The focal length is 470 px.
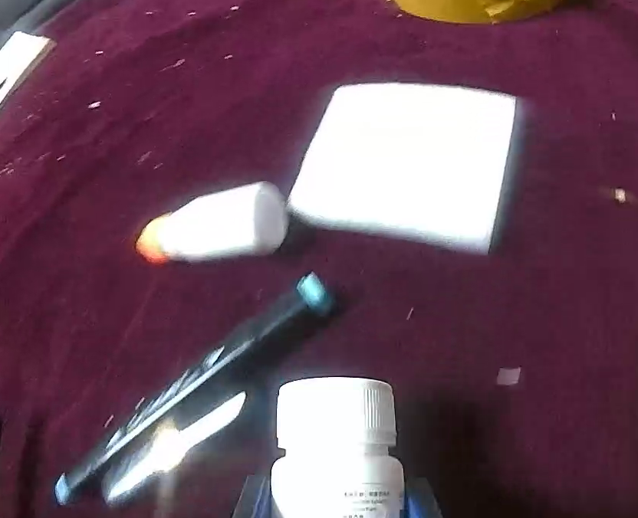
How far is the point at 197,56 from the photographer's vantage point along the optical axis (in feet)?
0.981

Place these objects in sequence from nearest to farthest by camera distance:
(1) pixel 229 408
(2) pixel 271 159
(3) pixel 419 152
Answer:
(1) pixel 229 408 < (3) pixel 419 152 < (2) pixel 271 159

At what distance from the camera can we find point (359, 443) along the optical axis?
0.342ft

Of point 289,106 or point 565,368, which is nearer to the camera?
point 565,368

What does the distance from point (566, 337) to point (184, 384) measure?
5.40 inches

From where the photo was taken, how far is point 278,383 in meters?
0.169

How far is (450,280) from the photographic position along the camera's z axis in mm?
164

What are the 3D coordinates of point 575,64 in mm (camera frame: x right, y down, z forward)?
(119, -101, 190)

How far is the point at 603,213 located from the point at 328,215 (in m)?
0.106

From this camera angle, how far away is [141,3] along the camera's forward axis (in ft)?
1.317

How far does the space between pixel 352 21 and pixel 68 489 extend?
0.285 m

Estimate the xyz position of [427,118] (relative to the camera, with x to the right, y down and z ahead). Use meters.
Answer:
(0.043, -0.059, 0.185)

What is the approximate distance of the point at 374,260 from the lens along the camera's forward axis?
0.178 metres

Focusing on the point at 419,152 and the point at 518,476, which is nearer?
the point at 518,476

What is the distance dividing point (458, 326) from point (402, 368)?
0.024m

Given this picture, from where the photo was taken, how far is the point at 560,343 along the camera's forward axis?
14.0 cm

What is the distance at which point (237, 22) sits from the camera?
0.302m

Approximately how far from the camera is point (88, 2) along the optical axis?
48.9 centimetres

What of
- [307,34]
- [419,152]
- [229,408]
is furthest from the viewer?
[307,34]

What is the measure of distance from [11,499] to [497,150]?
0.294 meters

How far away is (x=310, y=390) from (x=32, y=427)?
0.619 ft

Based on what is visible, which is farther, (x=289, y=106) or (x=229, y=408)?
(x=289, y=106)

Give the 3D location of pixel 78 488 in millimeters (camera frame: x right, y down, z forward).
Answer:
(-106, 93, 167)
